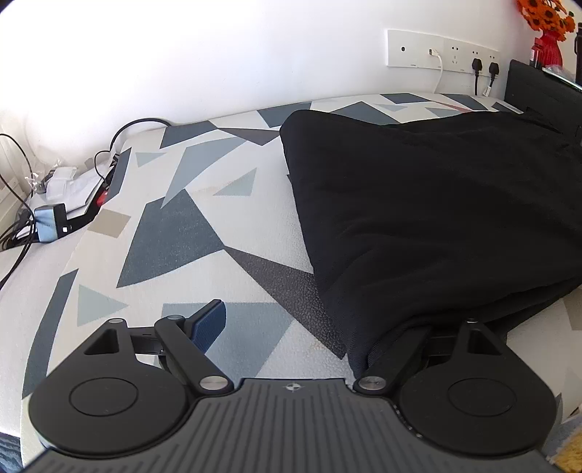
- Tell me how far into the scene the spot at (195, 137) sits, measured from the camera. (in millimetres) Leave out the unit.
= 425
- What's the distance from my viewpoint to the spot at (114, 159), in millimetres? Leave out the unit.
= 419
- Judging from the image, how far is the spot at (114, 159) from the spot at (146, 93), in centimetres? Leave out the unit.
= 14.1
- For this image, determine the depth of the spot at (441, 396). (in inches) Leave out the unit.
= 2.0
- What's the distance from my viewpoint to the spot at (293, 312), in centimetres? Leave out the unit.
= 17.6
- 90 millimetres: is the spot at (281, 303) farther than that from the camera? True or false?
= true
